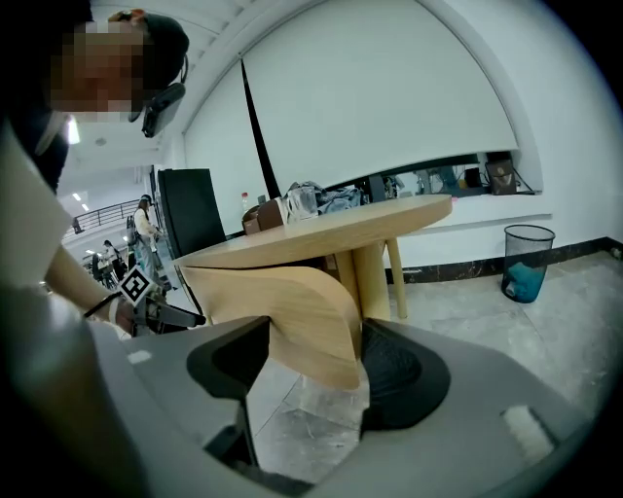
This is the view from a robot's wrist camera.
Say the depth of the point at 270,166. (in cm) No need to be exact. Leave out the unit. 116
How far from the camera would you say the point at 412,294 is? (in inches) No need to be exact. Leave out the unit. 24
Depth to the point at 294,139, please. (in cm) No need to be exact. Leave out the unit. 95
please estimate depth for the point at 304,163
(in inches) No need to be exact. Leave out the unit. 39
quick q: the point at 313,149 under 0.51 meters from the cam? No.
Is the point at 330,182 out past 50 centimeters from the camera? Yes.
